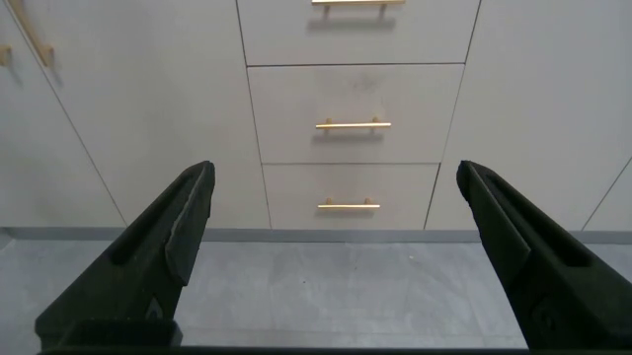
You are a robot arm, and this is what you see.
Along the camera's viewing axis, the spot at pixel [342, 65] is 23.1 inches out.
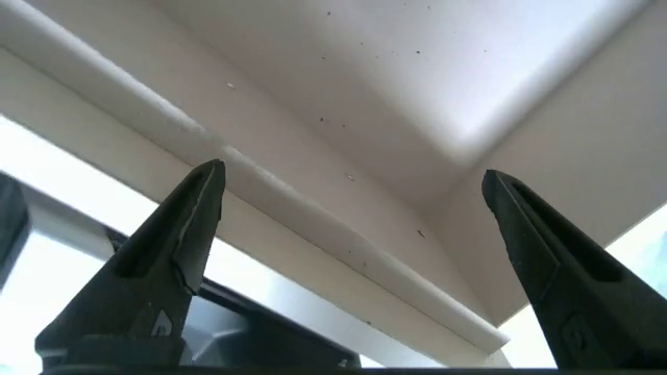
Along the camera's viewing axis, the spot at pixel [327, 57] is 10.2 inches out.
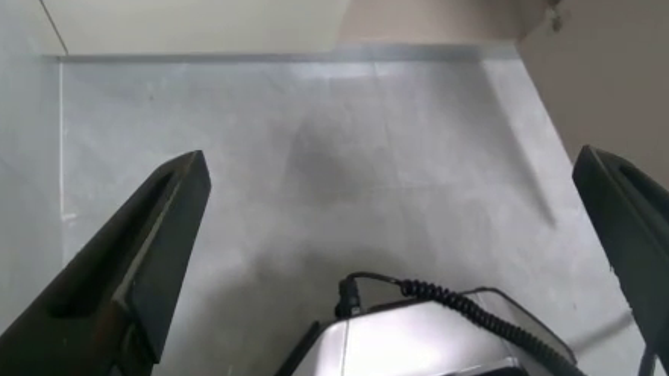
Along the camera's viewing axis, the spot at pixel [284, 158] is 34.9 inches out.
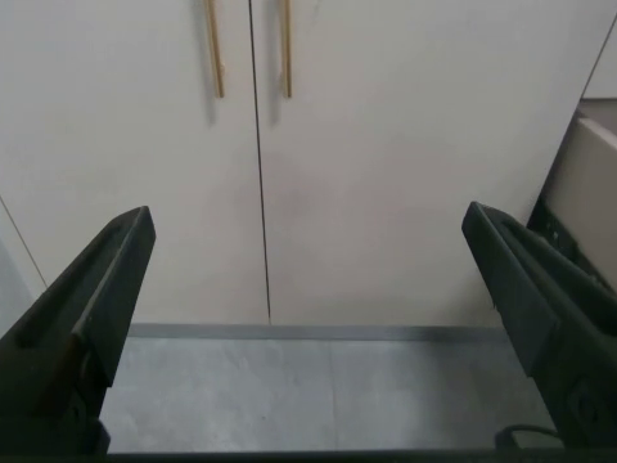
Along the camera's viewing axis, the spot at pixel [409, 425] is 30.0 inches out.
